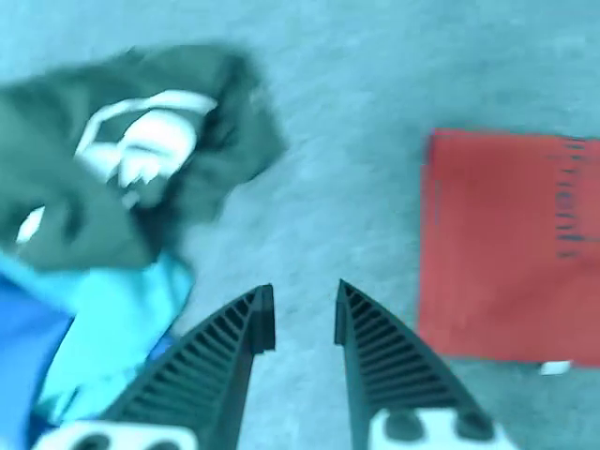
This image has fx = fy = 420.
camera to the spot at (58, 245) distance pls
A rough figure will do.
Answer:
Looks like 23 cm.
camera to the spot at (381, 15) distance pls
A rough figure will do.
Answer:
Looks like 29 cm.
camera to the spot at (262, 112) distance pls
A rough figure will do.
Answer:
Looks like 28 cm.
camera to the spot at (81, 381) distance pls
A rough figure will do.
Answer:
Looks like 26 cm.
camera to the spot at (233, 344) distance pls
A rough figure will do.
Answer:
Looks like 11 cm.
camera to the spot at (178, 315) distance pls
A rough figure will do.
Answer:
Looks like 28 cm.
